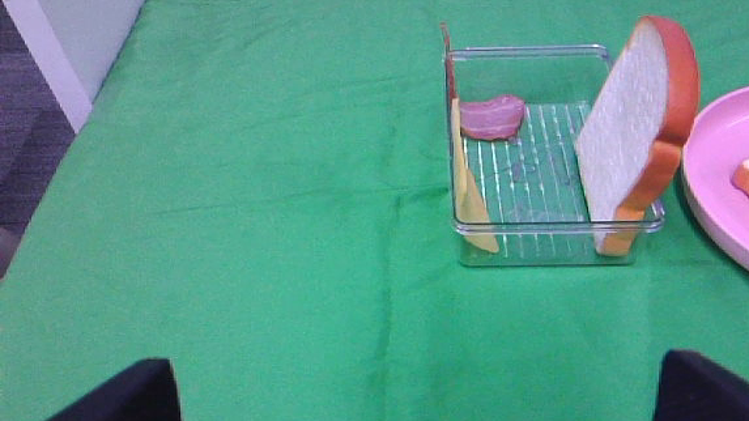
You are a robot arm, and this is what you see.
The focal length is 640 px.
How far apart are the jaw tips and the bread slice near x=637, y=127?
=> About 32.3 cm straight-line.
